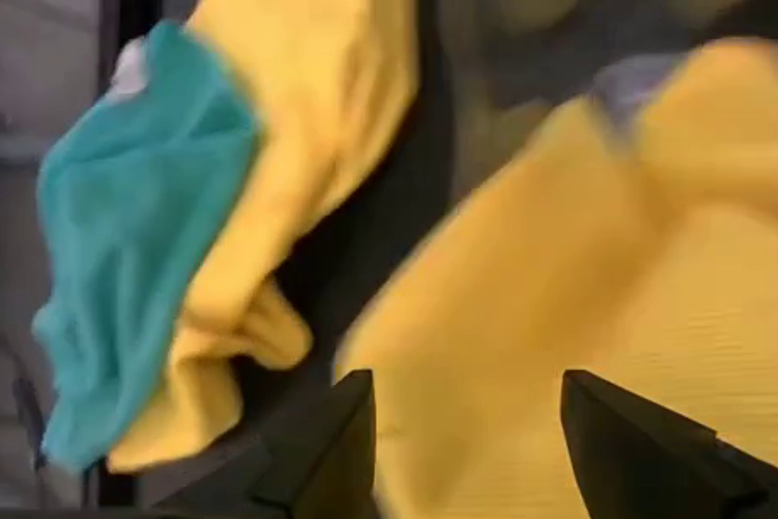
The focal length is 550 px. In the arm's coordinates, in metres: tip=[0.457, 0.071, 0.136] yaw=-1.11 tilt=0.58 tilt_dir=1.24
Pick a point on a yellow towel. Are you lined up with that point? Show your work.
Yellow towel: pixel (724, 304)
Spot straight below the gripper: (551, 379)
Offset right in the image ≈ 0.052 m
Offset up in the image ≈ 0.023 m
Image right, in the arm's axes = (cos(yaw), sin(yaw)) = (cos(-1.11), sin(-1.11)) = (0.445, -0.896)
Image up, in the arm's axes = (-sin(yaw), cos(yaw)) = (0.896, 0.445)
Move = offset right × image right + offset up × image up = 0.052 × (0.445, -0.896) + 0.023 × (0.896, 0.445) = (0.044, -0.036) m
New position = tip + move = (0.457, 0.071) + (0.044, -0.036) = (0.501, 0.035) m
Distance to move = √(0.044² + (-0.036)²) = 0.057 m
Lined up (within 0.02 m)? 0.057 ≥ 0.02, so no
